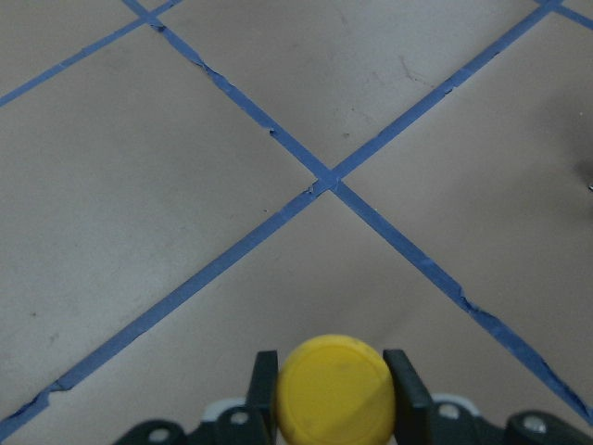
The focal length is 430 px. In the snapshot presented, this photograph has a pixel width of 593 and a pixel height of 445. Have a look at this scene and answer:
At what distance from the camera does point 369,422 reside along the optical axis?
12.9 cm

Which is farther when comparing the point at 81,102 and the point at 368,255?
the point at 81,102

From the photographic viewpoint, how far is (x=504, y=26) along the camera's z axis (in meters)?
0.333

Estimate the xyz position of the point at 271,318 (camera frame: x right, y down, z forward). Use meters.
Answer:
(-0.015, 0.054, 0.242)

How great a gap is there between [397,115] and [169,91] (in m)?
0.174

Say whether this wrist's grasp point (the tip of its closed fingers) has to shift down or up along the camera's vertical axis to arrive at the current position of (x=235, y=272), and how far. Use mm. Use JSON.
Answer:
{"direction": "up", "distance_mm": 28}

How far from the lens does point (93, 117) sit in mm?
329

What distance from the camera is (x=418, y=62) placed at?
0.324m

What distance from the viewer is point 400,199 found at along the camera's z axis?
10.63 inches

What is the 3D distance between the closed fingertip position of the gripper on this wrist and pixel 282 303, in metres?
0.089

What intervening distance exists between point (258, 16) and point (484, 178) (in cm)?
23.2

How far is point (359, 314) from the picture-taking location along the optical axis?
23.8 centimetres

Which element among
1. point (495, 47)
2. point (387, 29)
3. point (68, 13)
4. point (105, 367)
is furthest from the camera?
point (68, 13)

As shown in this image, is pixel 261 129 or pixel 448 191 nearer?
pixel 448 191

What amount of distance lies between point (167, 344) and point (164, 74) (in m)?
0.215

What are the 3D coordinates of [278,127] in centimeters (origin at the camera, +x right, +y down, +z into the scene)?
(-1.4, -6.8, 30.7)

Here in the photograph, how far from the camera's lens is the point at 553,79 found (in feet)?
0.997

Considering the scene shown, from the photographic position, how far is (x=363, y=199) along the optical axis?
273mm

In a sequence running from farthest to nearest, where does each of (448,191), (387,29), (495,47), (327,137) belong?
(387,29), (495,47), (327,137), (448,191)

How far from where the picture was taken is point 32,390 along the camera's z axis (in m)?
0.236

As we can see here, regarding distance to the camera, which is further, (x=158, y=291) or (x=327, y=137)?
(x=327, y=137)

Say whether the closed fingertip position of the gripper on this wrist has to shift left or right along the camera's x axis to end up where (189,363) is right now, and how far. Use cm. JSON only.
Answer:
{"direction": "left", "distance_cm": 7.1}

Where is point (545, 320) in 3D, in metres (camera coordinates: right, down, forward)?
(0.131, 0.052, 0.227)

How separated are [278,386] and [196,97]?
0.825 feet

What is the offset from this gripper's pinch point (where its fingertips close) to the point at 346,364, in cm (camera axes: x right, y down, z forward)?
(0.4, -1.2, -2.2)

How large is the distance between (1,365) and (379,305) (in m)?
0.218

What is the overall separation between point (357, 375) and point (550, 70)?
0.284 m
